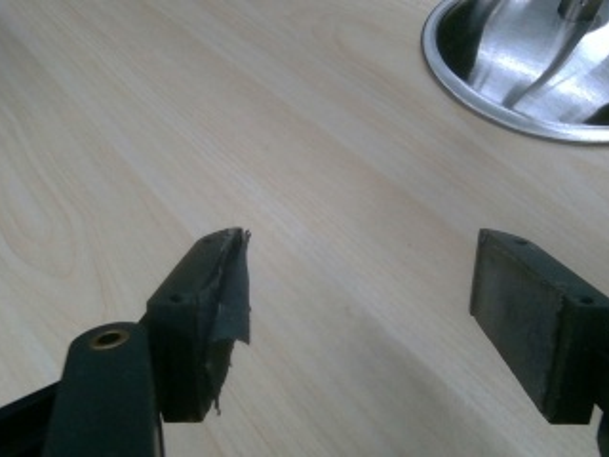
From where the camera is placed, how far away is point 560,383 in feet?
0.225

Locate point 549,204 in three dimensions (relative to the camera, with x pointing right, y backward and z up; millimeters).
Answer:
(101, -166, 10)

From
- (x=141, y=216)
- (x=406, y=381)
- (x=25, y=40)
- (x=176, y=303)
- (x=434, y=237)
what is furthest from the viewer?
(x=25, y=40)

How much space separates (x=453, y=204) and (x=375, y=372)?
7.7 centimetres

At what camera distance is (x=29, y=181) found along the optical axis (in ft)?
0.663

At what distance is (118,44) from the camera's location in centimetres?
25.7

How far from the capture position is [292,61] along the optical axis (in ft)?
0.760

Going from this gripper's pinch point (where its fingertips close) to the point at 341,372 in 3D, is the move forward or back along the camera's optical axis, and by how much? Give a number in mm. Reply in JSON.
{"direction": "forward", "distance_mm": 28}

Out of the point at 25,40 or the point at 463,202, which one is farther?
the point at 25,40

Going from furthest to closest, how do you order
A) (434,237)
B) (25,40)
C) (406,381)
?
1. (25,40)
2. (434,237)
3. (406,381)

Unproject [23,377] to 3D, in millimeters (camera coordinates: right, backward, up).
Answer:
(-100, -150, -53)

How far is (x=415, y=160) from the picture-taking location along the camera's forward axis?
18.5 centimetres

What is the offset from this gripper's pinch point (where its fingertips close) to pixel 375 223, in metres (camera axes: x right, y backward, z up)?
(0.016, -0.057, 0.008)

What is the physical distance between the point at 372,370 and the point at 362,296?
0.027m

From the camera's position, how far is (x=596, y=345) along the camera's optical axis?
0.216 ft

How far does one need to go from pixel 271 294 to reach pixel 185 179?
7.2 centimetres

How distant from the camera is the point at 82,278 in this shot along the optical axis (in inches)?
6.68

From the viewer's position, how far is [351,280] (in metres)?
0.157

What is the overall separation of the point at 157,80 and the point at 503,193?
0.626 feet

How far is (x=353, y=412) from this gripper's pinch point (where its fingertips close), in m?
0.057

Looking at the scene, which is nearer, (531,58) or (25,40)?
(531,58)

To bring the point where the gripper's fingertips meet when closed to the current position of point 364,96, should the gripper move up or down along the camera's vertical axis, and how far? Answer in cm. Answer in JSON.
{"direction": "up", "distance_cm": 7.4}

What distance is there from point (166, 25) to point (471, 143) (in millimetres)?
202

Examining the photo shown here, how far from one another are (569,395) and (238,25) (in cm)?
25.7

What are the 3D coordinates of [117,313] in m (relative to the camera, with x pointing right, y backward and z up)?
(-0.071, -0.160, -0.032)

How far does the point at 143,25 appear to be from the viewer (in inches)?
10.48

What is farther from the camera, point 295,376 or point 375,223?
point 375,223
